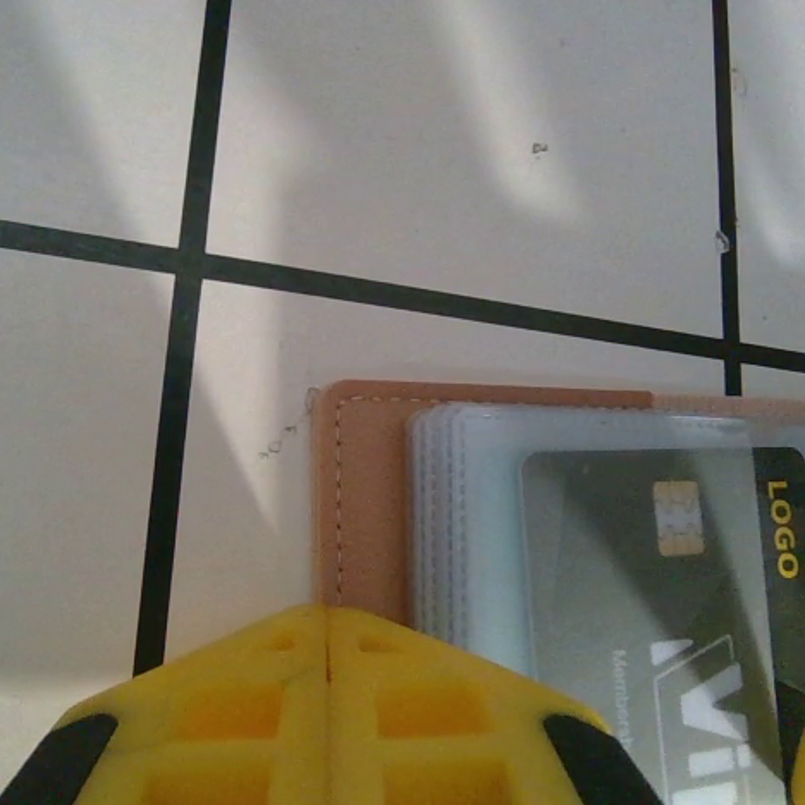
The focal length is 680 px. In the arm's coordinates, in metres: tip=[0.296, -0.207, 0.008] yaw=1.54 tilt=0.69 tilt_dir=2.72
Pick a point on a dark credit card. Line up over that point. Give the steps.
Dark credit card: pixel (678, 599)
Going straight down, the gripper lands at: (313, 639)
Error right in the image ≈ 0.052 m
Error up in the image ≈ 0.005 m
Image right, in the arm's axes = (cos(yaw), sin(yaw)) = (cos(1.54), sin(1.54)) = (0.031, 1.000)
Image up, in the arm's axes = (-sin(yaw), cos(yaw)) = (-1.000, 0.031)
Move = error right * image right + error up * image up = 0.052 * (0.031, 1.000) + 0.005 * (-1.000, 0.031) = (-0.003, 0.052) m
Target = tip + move = (0.296, -0.207) + (-0.003, 0.052) = (0.293, -0.155) m
Length of the move = sqrt((-0.003)^2 + 0.052^2) = 0.052 m
Lined up before moving (within 0.02 m)? 0.052 >= 0.02, so no
